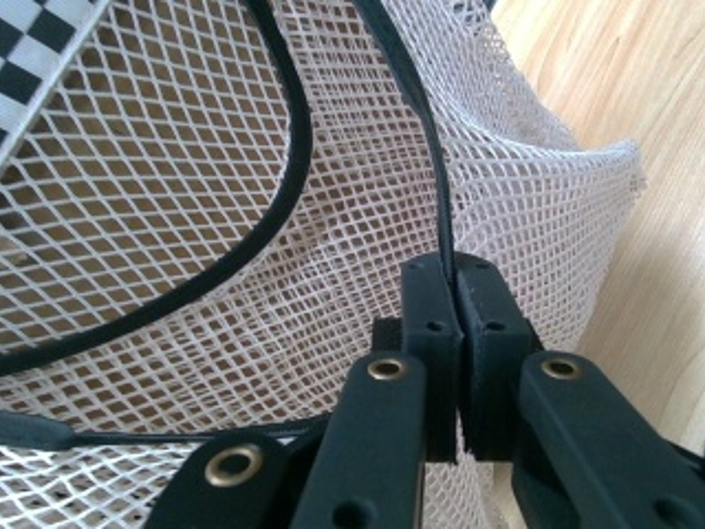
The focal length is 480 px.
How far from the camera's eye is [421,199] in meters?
0.189

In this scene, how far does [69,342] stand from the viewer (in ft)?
0.484

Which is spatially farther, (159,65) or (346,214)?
(346,214)

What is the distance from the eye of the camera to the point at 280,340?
173 millimetres

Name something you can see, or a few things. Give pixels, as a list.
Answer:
- mesh storage bag (179, 221)

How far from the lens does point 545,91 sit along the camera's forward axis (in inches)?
16.63

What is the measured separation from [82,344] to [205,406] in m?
0.042

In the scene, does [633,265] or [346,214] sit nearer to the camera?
[346,214]

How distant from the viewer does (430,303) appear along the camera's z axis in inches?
3.65

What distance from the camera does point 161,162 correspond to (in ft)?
0.490

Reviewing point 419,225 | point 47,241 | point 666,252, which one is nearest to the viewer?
point 47,241

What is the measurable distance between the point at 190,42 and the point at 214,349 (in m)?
0.096

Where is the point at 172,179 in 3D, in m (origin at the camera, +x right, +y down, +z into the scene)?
(-0.055, -0.026, 0.152)

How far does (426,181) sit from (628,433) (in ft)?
0.467

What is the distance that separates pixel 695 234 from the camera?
0.282 metres

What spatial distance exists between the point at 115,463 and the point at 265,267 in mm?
71

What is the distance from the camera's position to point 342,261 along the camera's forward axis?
0.179 meters

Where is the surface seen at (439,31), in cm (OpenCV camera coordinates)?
(3.3, -8.8, 17.7)
